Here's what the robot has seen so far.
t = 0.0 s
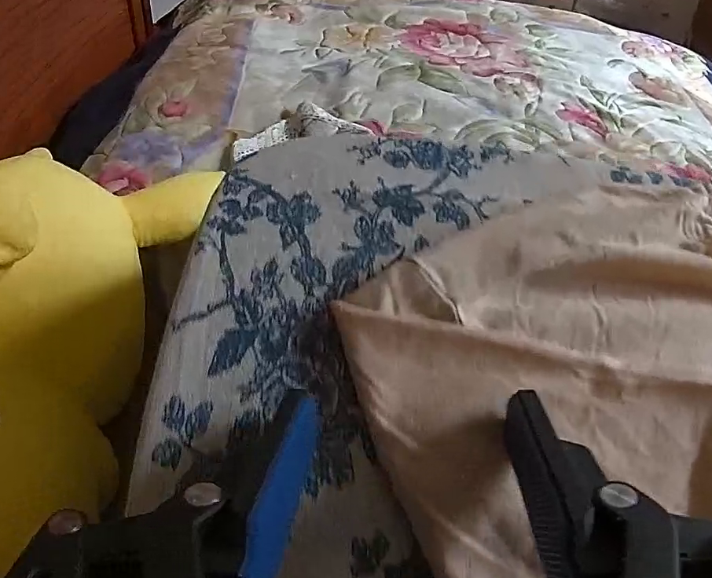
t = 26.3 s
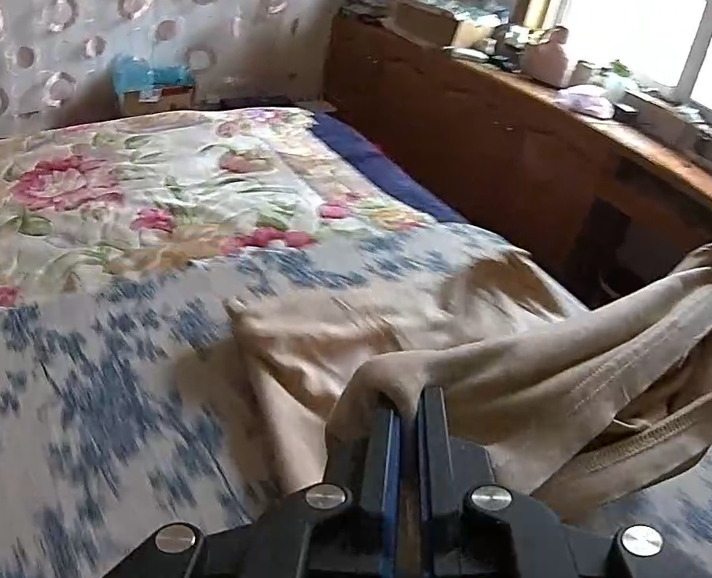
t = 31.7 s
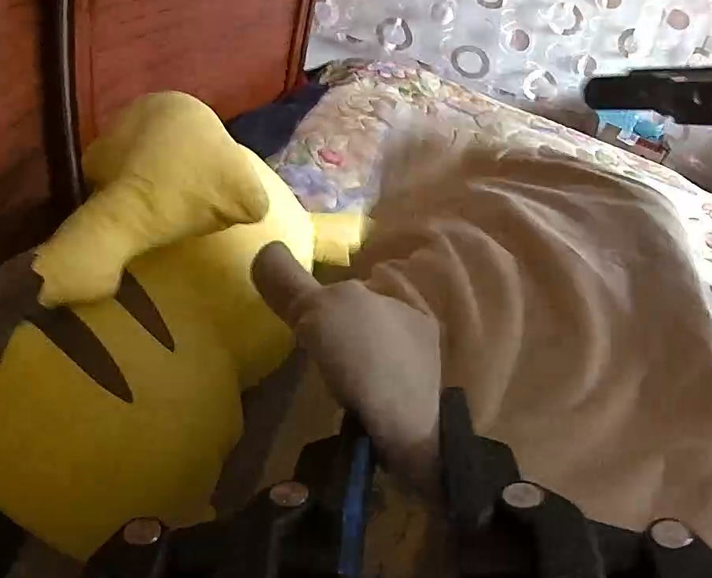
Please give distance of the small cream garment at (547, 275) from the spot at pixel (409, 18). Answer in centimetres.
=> 181.9 cm
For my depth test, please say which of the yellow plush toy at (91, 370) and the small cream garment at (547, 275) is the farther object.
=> the yellow plush toy
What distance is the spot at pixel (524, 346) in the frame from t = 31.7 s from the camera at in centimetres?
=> 15.5 cm
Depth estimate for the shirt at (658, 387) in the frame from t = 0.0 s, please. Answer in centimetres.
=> 12.4 cm
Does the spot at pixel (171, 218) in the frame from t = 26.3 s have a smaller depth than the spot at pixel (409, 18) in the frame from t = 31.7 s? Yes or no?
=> yes
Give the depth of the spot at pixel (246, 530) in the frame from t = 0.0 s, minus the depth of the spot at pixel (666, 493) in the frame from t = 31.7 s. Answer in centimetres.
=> -4.7 cm
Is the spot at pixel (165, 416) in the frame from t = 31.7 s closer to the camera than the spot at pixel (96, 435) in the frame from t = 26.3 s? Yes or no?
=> no
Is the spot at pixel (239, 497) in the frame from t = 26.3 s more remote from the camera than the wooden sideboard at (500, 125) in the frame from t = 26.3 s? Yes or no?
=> no
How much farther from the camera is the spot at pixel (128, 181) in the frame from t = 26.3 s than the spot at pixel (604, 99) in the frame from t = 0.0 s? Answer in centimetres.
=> 19.4 cm
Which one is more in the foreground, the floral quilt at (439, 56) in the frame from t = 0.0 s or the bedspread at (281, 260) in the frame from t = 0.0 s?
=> the bedspread
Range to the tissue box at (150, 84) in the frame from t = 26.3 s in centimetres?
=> 157.8 cm
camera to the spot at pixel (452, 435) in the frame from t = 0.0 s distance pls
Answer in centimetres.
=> 11.5 cm
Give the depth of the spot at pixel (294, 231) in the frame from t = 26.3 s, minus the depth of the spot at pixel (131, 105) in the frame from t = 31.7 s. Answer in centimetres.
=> 55.9 cm
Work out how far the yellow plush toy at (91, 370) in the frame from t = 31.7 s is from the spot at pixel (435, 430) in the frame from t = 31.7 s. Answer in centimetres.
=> 21.8 cm
